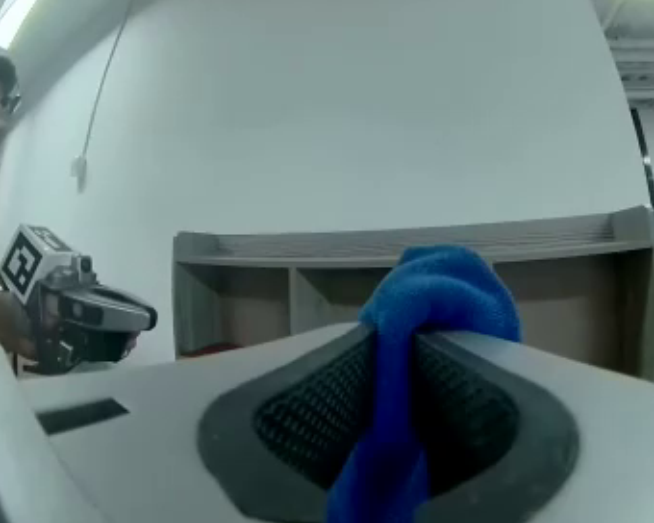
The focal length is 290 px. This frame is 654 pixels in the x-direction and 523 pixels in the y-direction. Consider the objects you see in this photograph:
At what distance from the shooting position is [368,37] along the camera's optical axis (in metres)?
0.57

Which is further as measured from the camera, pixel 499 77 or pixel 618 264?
pixel 499 77

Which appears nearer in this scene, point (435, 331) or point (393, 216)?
point (435, 331)

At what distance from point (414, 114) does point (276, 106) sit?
36.6cm

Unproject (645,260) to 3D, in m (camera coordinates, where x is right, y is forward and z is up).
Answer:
(0.478, 0.286, -0.032)

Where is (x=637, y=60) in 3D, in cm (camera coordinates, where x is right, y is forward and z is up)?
(283.5, 126.1, 175.3)

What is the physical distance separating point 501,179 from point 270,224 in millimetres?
515

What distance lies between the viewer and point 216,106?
787 mm

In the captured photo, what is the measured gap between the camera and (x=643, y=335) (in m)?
0.30

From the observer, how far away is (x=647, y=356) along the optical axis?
291 mm

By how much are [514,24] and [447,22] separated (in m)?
0.16

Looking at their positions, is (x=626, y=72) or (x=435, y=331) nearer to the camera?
(x=435, y=331)

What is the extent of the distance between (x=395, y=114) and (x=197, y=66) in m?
0.75

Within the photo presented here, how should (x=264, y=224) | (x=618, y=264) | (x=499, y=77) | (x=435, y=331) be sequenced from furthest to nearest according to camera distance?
1. (x=264, y=224)
2. (x=499, y=77)
3. (x=618, y=264)
4. (x=435, y=331)

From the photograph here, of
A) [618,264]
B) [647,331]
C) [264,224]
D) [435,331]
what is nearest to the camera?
[435,331]

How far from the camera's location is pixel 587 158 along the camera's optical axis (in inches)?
15.03

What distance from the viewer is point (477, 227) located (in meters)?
0.47

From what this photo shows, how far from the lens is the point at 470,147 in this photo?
48.5 centimetres

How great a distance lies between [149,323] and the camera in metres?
0.33

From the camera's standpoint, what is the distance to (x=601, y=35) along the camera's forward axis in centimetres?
32.5

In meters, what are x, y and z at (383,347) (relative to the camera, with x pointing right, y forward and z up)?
(0.021, 0.112, -0.033)

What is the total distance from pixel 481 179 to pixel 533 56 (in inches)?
12.40

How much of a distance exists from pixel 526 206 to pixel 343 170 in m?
0.38
